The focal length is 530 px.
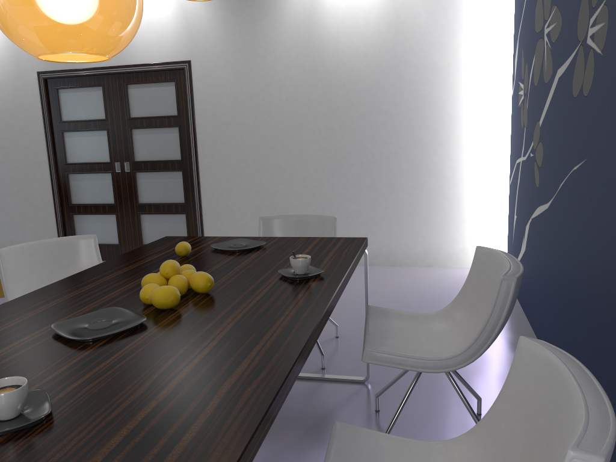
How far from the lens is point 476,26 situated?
15.2 ft

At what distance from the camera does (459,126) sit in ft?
15.8

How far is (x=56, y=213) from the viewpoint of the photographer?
592cm

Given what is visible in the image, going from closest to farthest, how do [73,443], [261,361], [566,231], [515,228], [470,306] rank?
[73,443]
[261,361]
[470,306]
[566,231]
[515,228]

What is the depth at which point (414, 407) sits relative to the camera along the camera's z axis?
2567mm

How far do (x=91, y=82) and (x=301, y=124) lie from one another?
2.30 metres

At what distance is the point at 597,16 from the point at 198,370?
2046mm

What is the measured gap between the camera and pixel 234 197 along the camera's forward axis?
543 cm

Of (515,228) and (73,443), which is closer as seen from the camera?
(73,443)

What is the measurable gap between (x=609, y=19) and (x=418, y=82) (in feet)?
9.47

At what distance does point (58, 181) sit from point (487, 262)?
16.7ft

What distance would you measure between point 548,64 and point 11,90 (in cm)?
536

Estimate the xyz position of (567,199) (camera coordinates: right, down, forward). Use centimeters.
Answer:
(126, -15, 259)

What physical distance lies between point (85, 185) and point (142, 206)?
722 millimetres

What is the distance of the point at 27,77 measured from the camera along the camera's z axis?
224 inches

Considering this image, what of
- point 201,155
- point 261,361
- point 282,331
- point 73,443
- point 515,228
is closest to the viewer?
point 73,443

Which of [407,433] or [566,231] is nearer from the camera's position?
[407,433]

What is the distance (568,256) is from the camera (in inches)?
102

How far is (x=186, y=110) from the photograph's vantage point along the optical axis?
17.7 feet

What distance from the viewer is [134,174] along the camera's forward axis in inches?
222

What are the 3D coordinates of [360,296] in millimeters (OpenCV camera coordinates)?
(419, 531, 4299)

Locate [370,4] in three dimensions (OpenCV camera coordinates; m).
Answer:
(0.56, -2.04, 4.79)

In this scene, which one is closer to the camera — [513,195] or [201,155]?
[513,195]
